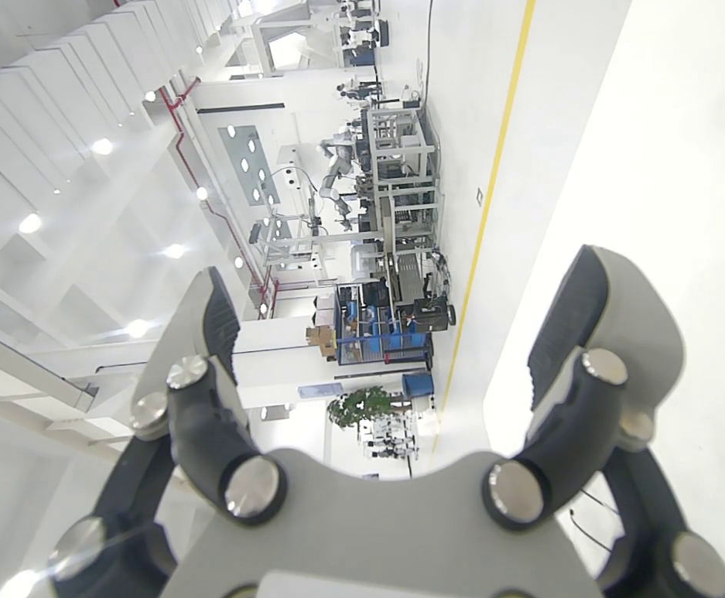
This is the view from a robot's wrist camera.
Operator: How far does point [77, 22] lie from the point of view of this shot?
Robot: 352.3 cm
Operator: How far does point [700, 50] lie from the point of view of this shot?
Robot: 18.9 cm
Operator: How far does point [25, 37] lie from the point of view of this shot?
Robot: 318.2 cm
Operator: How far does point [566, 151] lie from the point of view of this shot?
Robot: 140.3 cm
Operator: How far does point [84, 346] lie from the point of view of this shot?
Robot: 468.5 cm
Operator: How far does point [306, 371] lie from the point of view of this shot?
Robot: 591.9 cm
